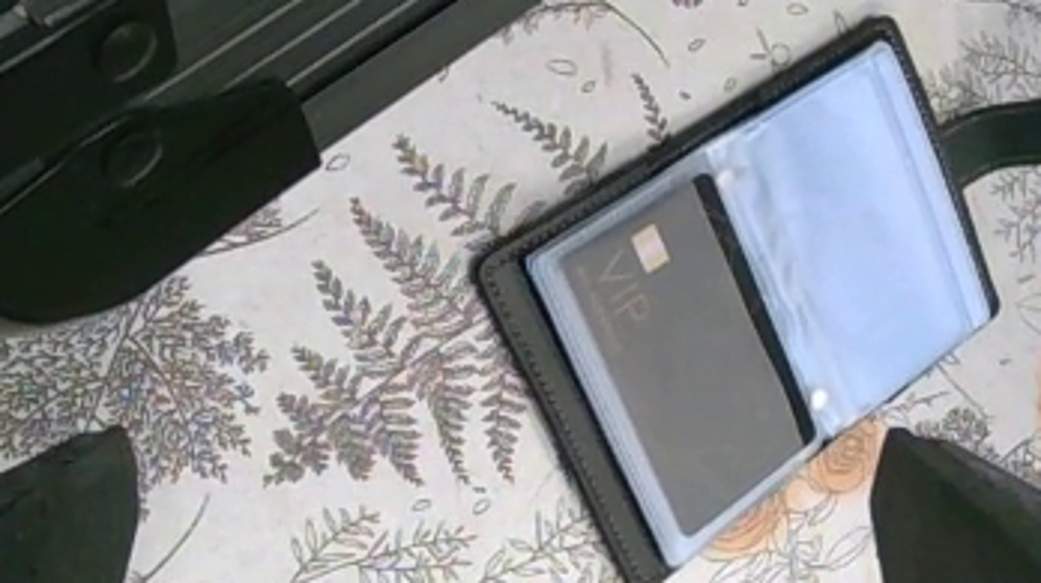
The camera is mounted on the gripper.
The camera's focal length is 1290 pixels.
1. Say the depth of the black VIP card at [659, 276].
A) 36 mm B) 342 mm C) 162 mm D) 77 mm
B)
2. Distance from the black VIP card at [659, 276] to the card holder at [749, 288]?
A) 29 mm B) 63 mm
A)
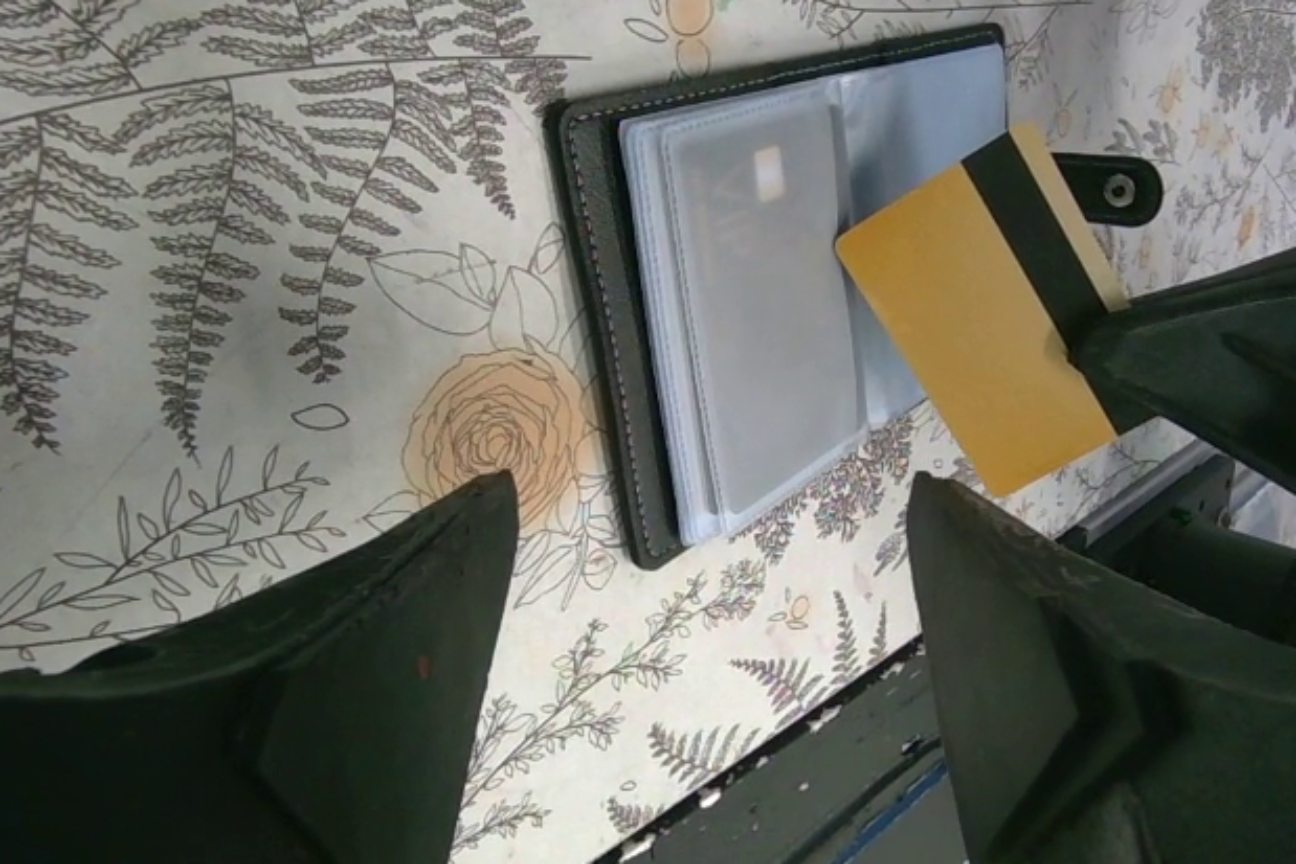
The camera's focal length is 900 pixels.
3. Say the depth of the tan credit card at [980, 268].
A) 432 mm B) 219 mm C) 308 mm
B)
